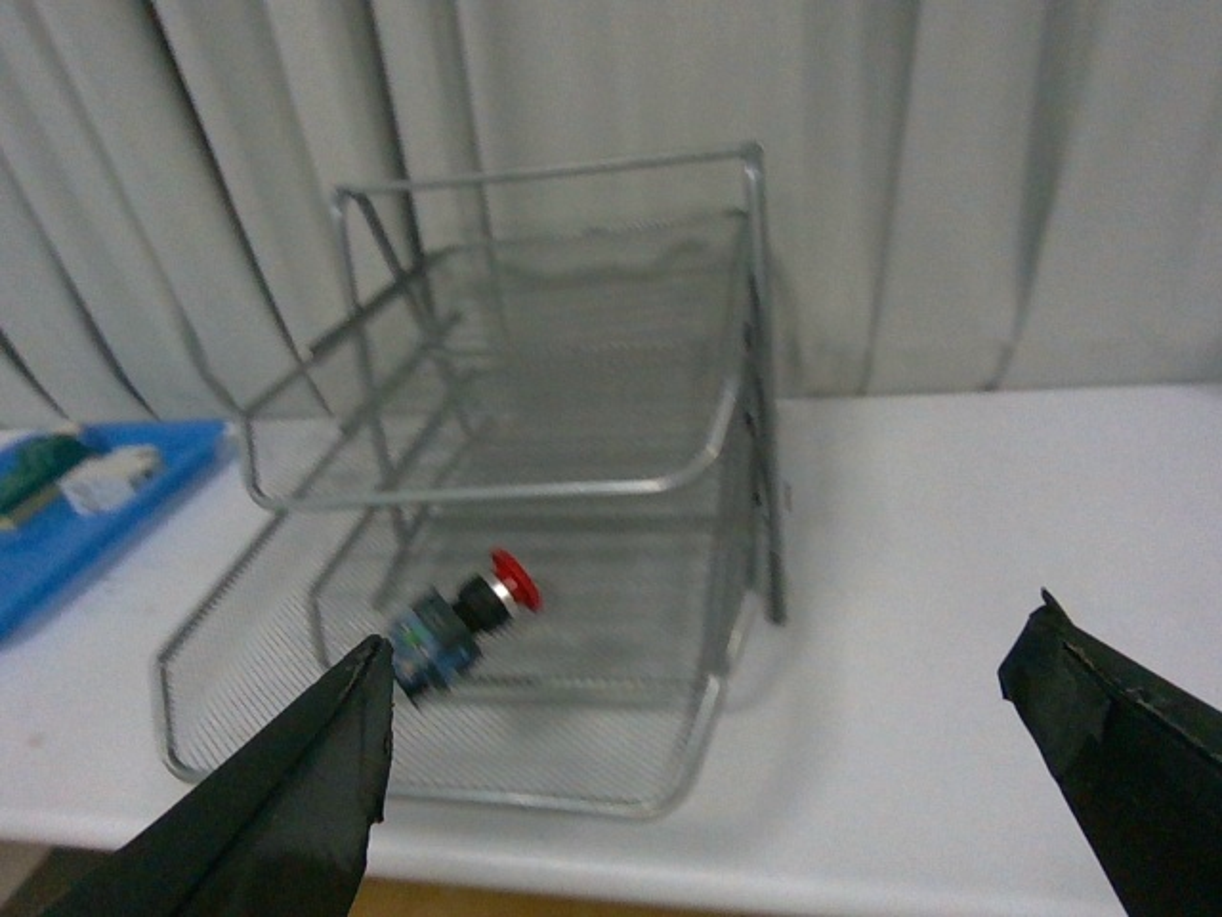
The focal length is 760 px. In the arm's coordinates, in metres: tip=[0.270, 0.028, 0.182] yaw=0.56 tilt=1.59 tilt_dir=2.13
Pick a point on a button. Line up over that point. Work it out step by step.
Button: at (463, 619)
Spot straight below the gripper: below the picture
Offset right in the picture ≈ -0.099 m
Offset up in the picture ≈ 0.205 m
Picture right, in the arm's axes = (cos(yaw), sin(yaw)) = (cos(0.56), sin(0.56)) = (0.847, 0.531)
Picture up, in the arm's axes = (-sin(yaw), cos(yaw)) = (-0.531, 0.847)
Move = offset right × picture right + offset up × picture up = -0.099 × (0.847, 0.531) + 0.205 × (-0.531, 0.847) = (-0.193, 0.121) m
Goal = tip + move = (0.270, 0.028) + (-0.193, 0.121) = (0.077, 0.149) m
Distance to move = √((-0.193)² + 0.121²) = 0.228 m
Lined up before the move (within 0.02 m)? 0.228 ≥ 0.02, so no
